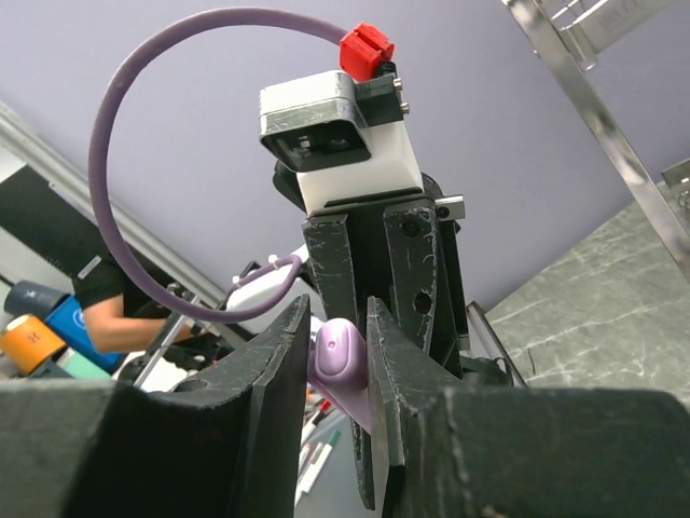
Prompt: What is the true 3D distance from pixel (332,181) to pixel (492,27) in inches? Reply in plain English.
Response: I'd say 21.0 inches.

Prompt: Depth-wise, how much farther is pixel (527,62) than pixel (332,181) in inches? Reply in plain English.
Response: Around 16.4 inches deeper.

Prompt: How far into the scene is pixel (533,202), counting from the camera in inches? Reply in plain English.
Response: I'd say 27.7 inches.

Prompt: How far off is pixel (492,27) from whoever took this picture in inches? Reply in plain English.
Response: Its depth is about 23.4 inches.

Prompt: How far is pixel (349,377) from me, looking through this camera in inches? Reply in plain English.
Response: Around 5.0 inches.

